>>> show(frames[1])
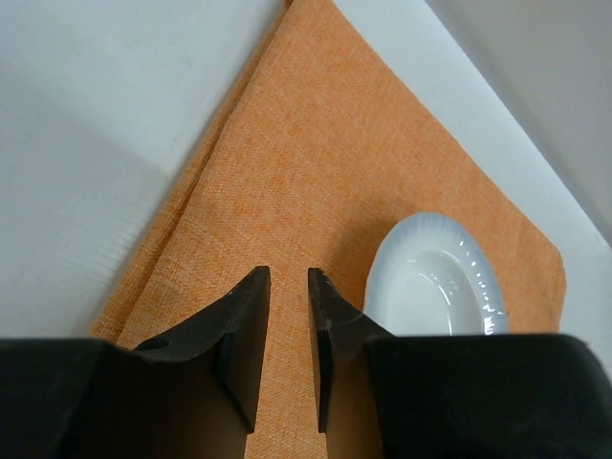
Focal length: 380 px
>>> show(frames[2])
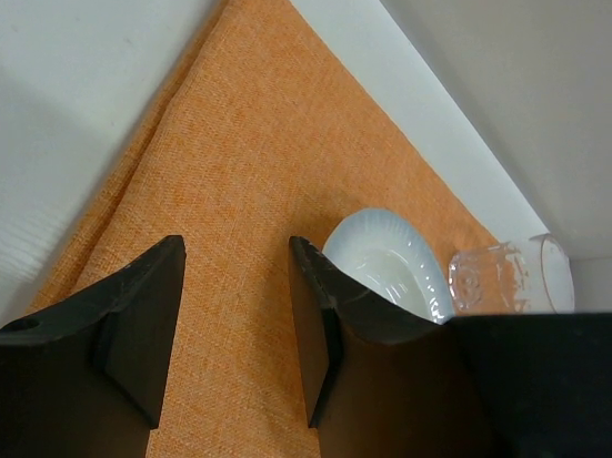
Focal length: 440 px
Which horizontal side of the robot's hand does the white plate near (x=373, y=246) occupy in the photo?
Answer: right
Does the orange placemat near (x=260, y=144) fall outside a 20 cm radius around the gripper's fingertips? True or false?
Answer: False.
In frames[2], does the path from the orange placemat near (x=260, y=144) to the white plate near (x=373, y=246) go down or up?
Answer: down
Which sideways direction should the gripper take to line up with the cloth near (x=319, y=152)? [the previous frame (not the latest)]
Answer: right
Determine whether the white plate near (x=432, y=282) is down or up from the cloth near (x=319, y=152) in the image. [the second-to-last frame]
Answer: down
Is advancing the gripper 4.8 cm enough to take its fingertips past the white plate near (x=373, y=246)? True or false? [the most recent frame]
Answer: False.
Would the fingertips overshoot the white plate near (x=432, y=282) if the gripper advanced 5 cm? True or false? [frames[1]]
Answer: False.
